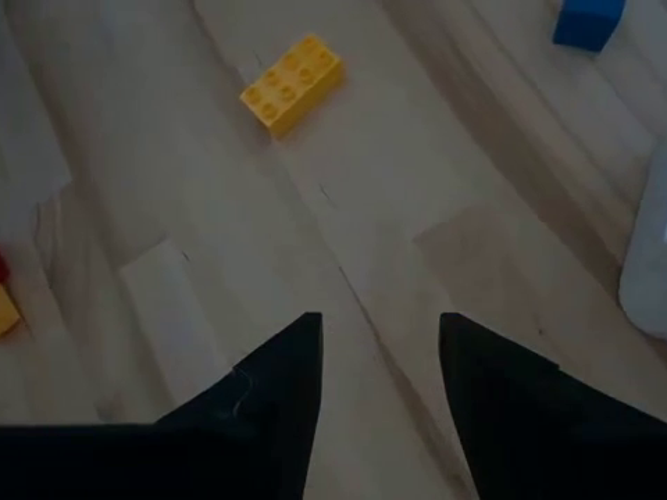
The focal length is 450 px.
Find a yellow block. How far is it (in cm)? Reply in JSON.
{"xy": [296, 84], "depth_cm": 28.8}
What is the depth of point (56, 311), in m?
0.308
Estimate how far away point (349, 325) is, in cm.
27.3
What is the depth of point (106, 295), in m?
0.304
